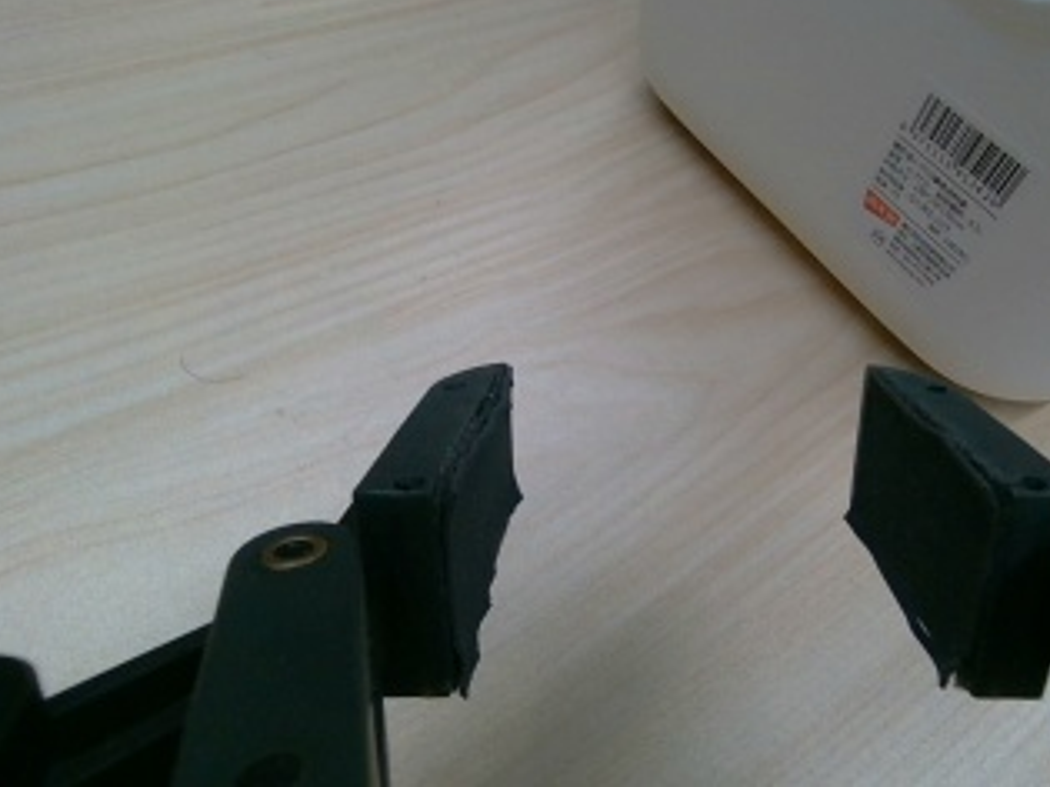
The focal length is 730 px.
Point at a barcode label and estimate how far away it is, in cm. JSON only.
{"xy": [978, 158], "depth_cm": 13.4}
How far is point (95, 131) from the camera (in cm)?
19.2
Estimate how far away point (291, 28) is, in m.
0.23
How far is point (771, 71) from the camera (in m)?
0.17
